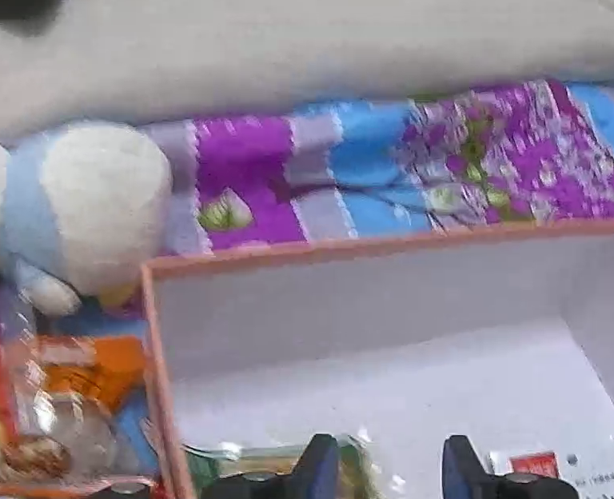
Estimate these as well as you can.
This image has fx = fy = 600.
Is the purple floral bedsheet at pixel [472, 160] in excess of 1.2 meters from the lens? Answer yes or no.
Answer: No
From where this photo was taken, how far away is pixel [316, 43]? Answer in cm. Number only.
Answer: 53.1
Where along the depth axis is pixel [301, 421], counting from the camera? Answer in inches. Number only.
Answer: 14.1
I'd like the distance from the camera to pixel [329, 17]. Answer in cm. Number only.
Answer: 56.6
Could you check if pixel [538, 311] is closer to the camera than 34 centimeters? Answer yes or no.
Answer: No
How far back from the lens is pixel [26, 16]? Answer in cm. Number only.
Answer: 51.1
